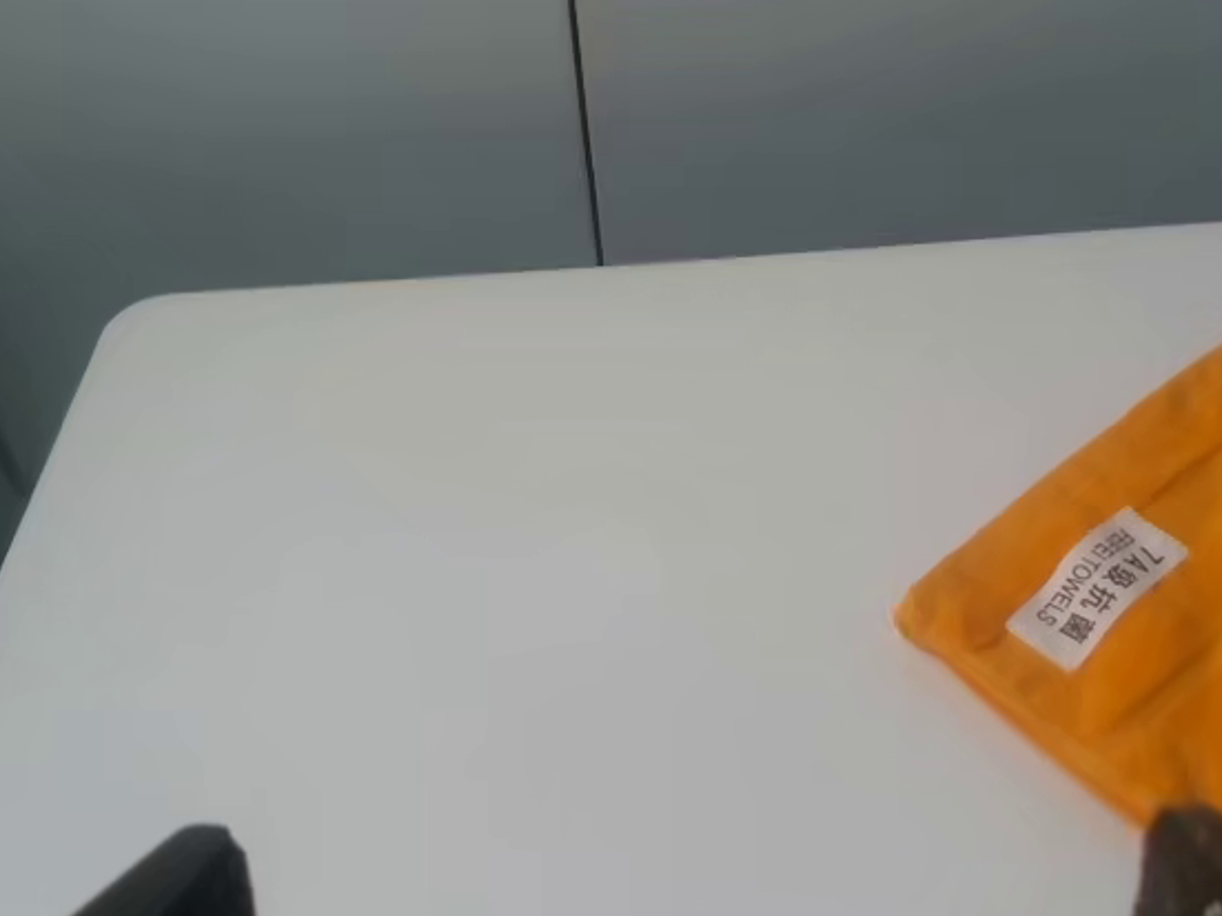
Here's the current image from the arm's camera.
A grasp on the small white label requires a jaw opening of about 2.9 centimetres.
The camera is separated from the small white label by 49.7 centimetres.
